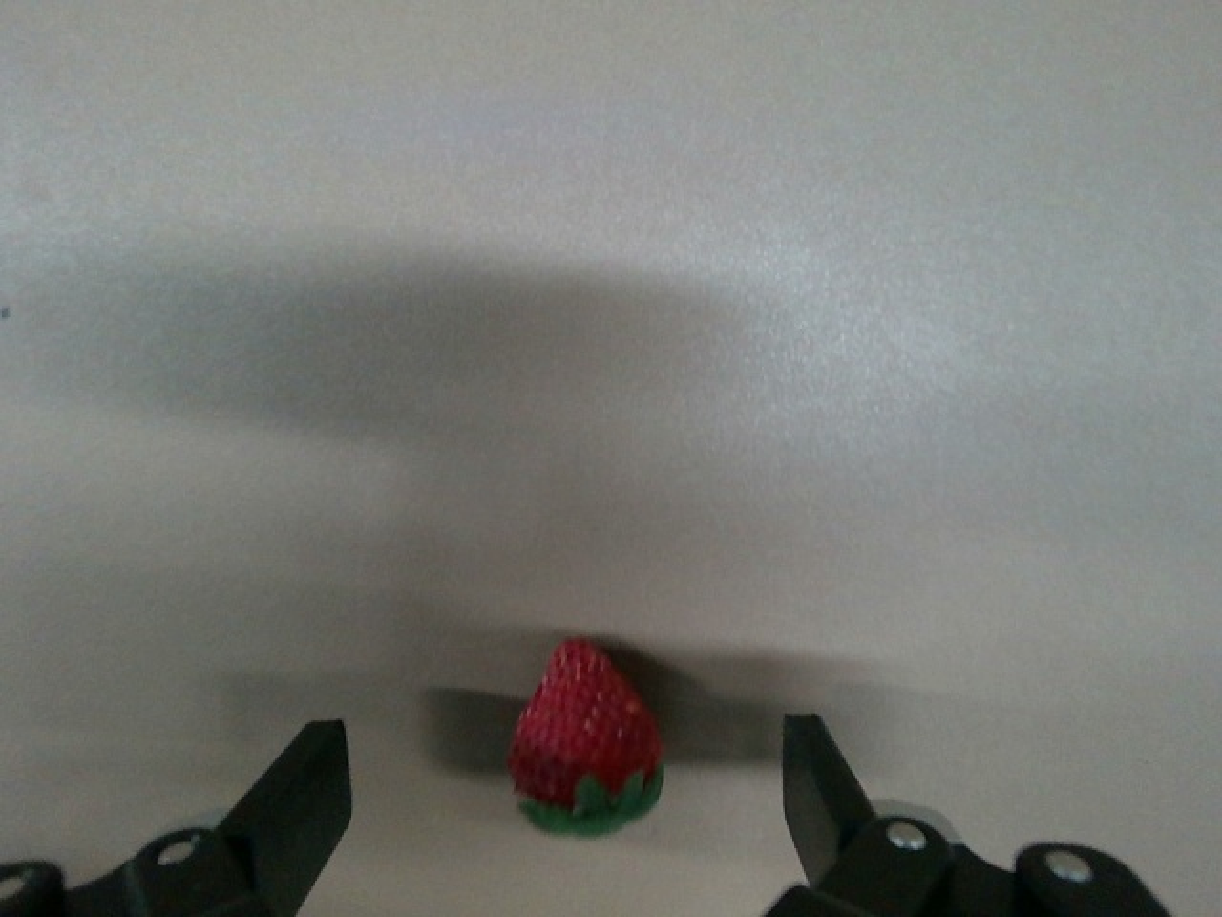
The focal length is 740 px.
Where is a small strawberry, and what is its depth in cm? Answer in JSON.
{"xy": [587, 746], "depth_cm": 14.4}
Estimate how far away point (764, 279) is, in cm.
14.6
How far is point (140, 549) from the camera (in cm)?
15.9
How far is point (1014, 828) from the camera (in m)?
0.17
